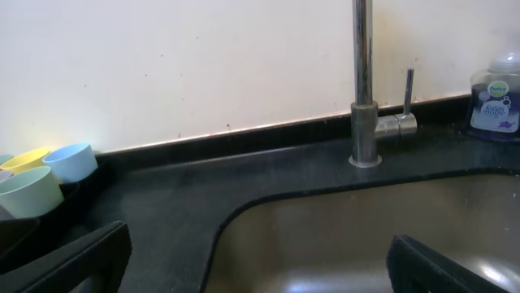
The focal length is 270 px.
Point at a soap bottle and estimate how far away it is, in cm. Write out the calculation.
Pixel: (493, 113)
Endpoints: (492, 60), (492, 139)
Apparent size = 139 - 60 = 79 px
Actual size ≈ 12.6 cm
Distance from the camera = focal length * actual size / apparent size = 270 * 12.6 / 79 = 43.1 cm
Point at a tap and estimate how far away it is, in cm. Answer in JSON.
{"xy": [372, 127], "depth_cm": 39.4}
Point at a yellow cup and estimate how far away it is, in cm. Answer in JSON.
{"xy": [28, 161], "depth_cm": 50.2}
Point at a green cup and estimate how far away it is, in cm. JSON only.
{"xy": [31, 195], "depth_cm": 38.6}
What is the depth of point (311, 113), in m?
0.49
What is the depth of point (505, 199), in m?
0.36
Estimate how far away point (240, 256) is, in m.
0.37
